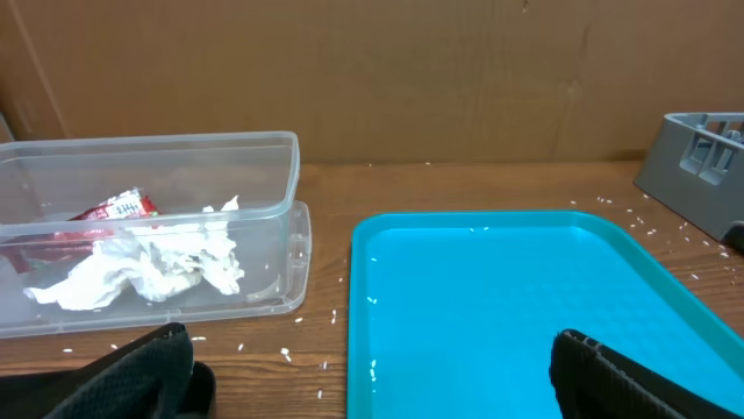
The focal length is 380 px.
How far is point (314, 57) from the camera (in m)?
0.54
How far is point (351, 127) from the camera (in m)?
0.59
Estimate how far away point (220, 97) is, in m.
0.56
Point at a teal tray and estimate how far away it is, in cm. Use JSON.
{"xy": [473, 281], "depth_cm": 36.9}
